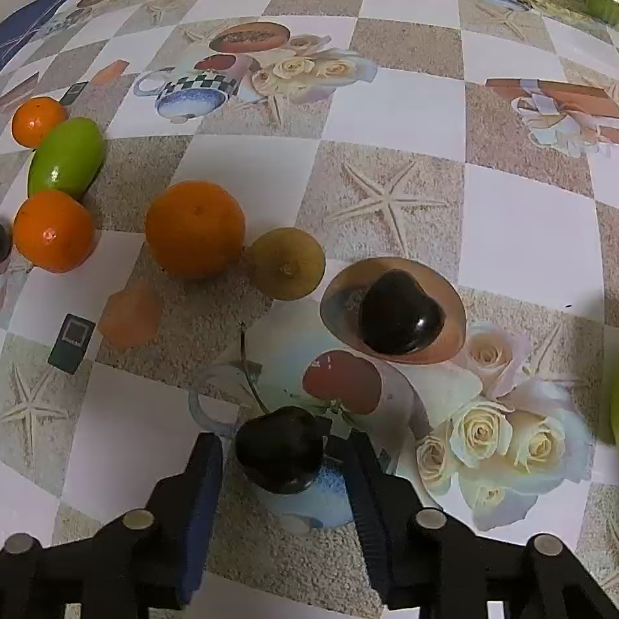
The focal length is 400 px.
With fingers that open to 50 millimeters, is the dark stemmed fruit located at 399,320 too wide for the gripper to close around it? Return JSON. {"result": false}
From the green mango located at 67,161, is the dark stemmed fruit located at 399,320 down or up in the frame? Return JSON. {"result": "down"}
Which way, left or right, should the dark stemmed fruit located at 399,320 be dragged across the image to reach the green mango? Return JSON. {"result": "left"}
